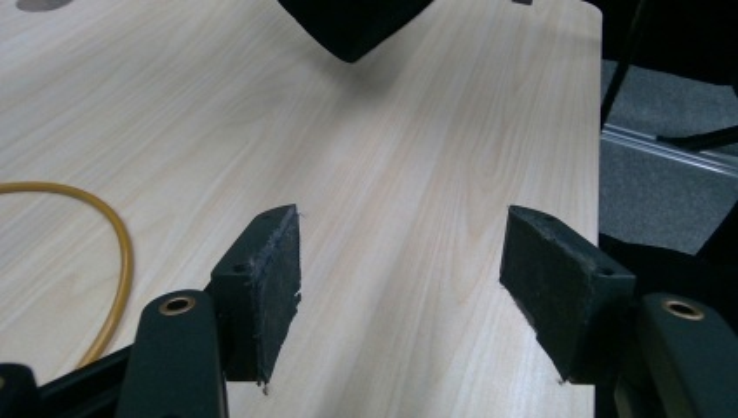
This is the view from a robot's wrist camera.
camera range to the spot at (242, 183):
236 mm
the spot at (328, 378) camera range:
171 mm
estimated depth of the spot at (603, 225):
1037 mm
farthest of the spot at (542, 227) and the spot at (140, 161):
the spot at (140, 161)
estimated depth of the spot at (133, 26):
342 mm
